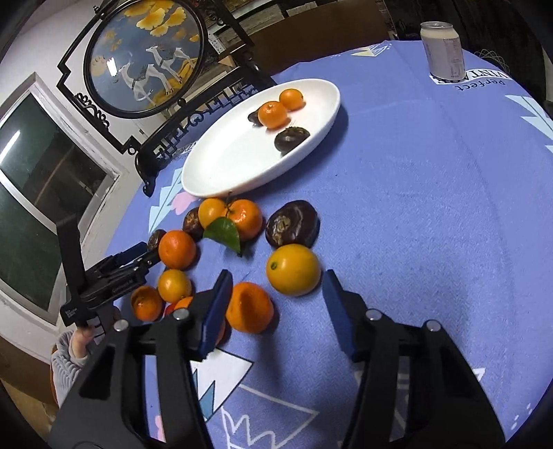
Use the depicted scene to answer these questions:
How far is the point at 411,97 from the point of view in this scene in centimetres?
20.1

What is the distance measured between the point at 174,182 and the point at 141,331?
0.379 metres

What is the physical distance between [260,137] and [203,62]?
246mm

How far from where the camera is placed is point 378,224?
147mm

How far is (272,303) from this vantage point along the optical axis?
155mm

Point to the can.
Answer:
(444, 50)

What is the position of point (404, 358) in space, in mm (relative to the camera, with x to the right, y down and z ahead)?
(75, 82, 88)

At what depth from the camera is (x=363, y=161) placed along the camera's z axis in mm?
188

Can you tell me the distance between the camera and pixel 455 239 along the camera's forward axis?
0.107m

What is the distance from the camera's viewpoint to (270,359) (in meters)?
0.129

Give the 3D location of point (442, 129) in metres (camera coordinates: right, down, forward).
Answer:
(0.171, -0.093, 0.155)

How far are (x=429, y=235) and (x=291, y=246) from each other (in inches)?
3.90

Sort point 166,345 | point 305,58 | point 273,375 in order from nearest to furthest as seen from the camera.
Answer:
point 166,345 → point 273,375 → point 305,58

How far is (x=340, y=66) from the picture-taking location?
0.342m

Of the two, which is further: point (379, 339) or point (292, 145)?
point (292, 145)

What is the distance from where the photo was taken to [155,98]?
36.0 cm

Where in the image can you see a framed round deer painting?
[145,55]

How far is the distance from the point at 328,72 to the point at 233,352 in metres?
0.480

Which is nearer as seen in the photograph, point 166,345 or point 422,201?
point 166,345
